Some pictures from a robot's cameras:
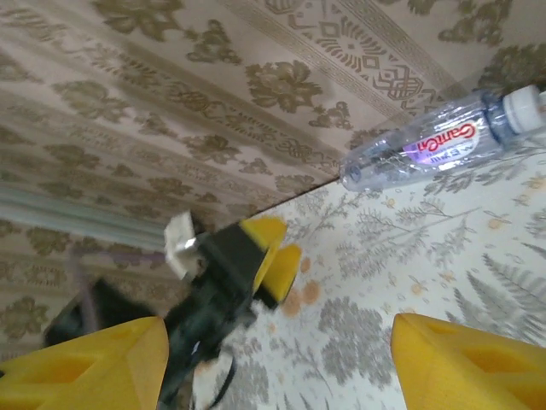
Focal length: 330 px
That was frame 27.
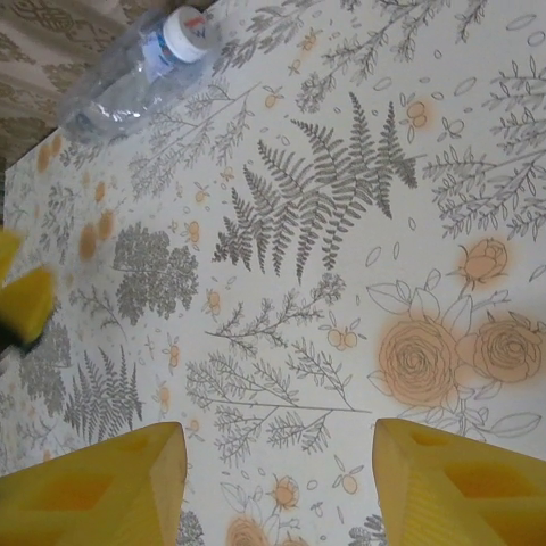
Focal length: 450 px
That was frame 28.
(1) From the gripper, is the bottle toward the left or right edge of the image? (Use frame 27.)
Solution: right
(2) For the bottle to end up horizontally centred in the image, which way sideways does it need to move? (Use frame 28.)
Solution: right
